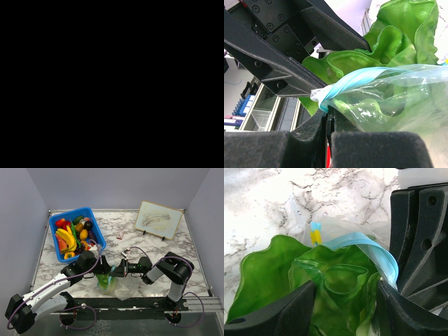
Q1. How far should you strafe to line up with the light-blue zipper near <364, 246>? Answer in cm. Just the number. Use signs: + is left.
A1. -1.5

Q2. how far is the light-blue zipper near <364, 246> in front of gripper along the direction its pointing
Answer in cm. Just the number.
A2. 1.9

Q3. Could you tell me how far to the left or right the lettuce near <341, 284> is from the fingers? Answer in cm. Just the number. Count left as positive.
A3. +0.3

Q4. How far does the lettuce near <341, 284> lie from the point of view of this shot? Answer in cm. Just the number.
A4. 15.1

